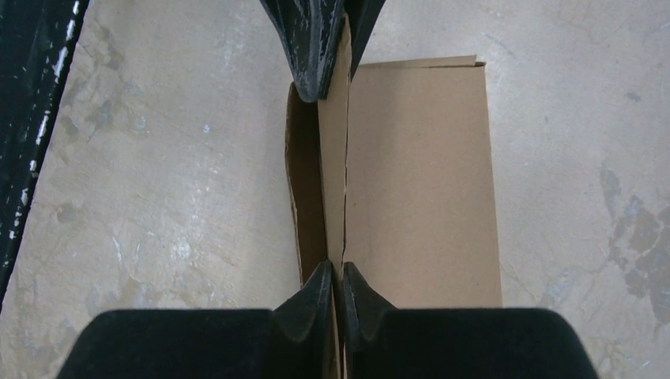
Please report the distance between the lens and the spot at pixel column 86, row 204. Give it in mm. Answer: 224 mm.
Check whether the spot at pixel column 312, row 16 lies at a greater depth than the spot at pixel column 159, row 163. (yes/no) Answer: No.
Estimate the true distance between the spot at pixel column 402, row 35 and the spot at pixel column 242, row 249. Give it in mm. Answer: 178 mm.
Compute the depth of the spot at pixel column 242, row 249 in camera coordinates. Give it in mm. Answer: 227 mm.
